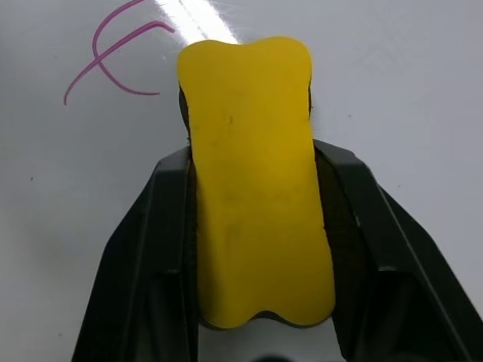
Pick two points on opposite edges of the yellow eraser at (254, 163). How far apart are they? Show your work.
Physical size ≈ 6.0 cm
Edge pixels: (244, 44), (268, 312)
Size in the image = √((268 − 244)² + (312 − 44)²) = 269 px
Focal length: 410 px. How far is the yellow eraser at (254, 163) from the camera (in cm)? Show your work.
Depth = focal length × physical size / size in the image = 410 × 6.0 / 269 = 9.1 cm
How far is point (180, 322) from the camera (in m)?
0.064
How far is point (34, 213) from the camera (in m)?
0.123
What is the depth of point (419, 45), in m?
0.126
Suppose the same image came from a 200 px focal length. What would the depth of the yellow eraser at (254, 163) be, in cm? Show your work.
Depth = focal length × physical size / size in the image = 200 × 6.0 / 269 = 4.5 cm
